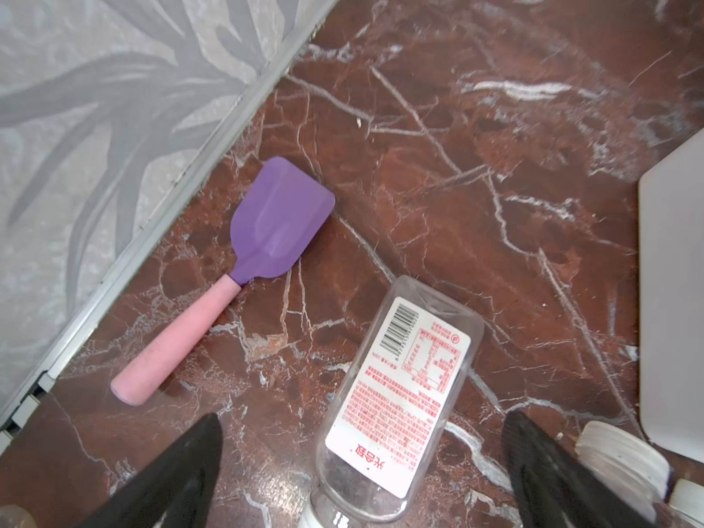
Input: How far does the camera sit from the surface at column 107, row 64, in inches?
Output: 9.6
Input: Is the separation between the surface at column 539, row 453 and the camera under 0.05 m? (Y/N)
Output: N.
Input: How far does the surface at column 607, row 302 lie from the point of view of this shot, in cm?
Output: 21.6
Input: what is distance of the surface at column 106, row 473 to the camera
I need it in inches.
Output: 8.7
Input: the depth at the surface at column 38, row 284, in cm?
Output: 27.3
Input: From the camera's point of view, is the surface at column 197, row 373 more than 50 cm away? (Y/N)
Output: N.
